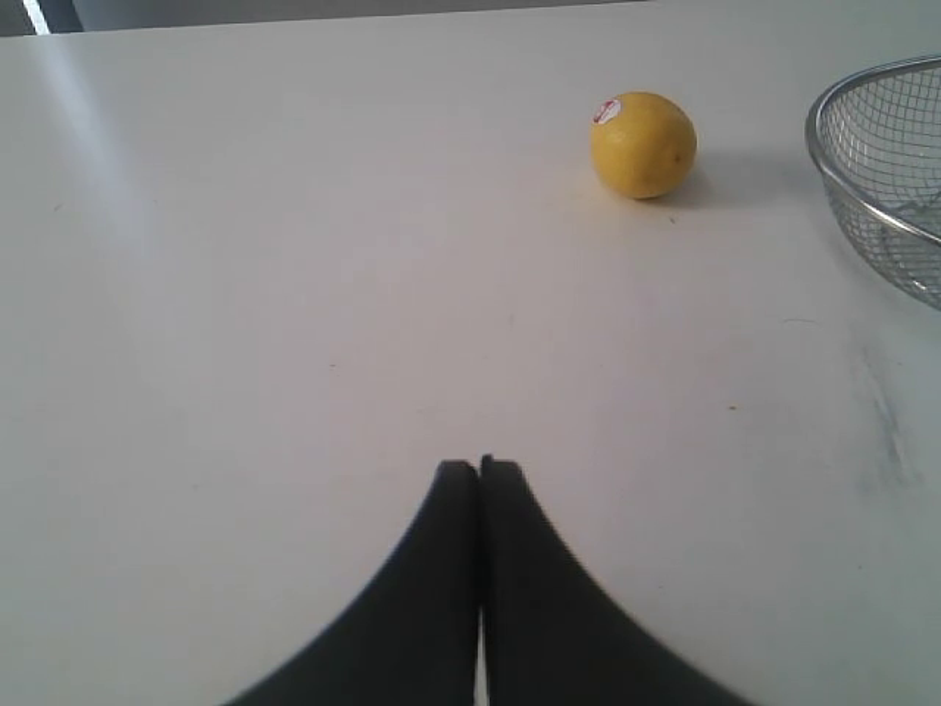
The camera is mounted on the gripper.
How far should the end effector advance along its axis to be level with the lemon? Answer in a sentence. Along where the gripper points, the separation between its tips and the lemon is 28.9 cm.
Work out how far left or right the basket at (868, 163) is from the claw. Answer in a sentence. The TCP must translate sideways to align with the basket, by 21.6 cm right.
Report the depth value at the red-and-white sticker. Answer in a sentence. The picture puts the red-and-white sticker at a depth of 39.9 cm.
